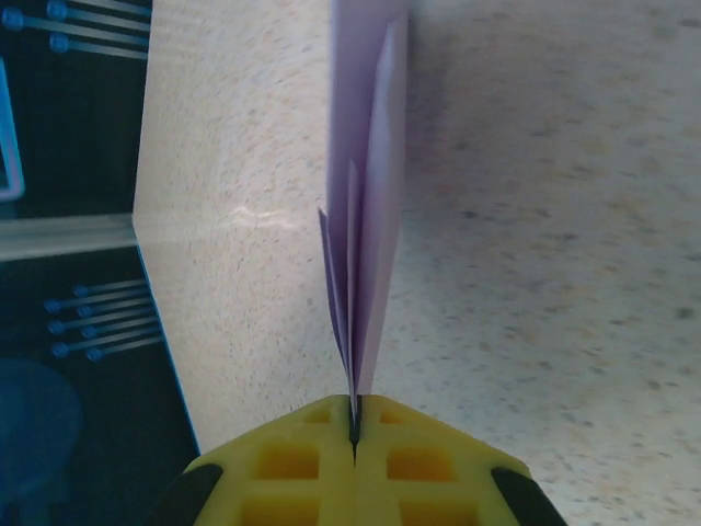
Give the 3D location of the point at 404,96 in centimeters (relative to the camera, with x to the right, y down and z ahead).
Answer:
(2.3, -7.0, 18.1)

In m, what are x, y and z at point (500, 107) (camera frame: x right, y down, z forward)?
(0.053, -0.054, 0.149)

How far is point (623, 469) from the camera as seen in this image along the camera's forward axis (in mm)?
131

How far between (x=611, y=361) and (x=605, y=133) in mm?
69

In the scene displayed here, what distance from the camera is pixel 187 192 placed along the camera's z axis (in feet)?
1.466

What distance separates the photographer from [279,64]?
264mm

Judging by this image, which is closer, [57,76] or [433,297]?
[433,297]

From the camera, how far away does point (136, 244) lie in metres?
0.739

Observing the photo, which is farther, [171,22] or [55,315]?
[55,315]

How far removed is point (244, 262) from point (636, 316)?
0.933 ft

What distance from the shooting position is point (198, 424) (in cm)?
54.4

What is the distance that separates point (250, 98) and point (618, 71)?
0.799 ft

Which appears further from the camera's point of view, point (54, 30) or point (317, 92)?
point (54, 30)

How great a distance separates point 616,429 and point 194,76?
16.03 inches

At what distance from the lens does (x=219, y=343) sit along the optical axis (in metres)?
0.431

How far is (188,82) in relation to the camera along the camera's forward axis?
401 mm

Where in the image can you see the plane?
(367,220)

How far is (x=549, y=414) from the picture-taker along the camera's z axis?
14.9 cm
